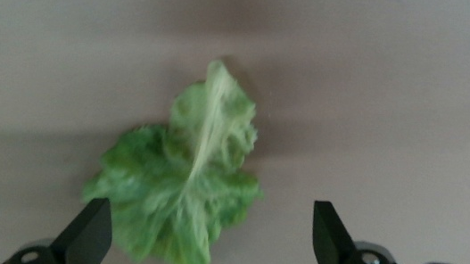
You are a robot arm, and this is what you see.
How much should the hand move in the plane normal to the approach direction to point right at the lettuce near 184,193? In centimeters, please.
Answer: Left by 2.6 cm; down by 2.7 cm
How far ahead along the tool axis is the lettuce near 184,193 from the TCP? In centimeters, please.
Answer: Around 7.6 cm
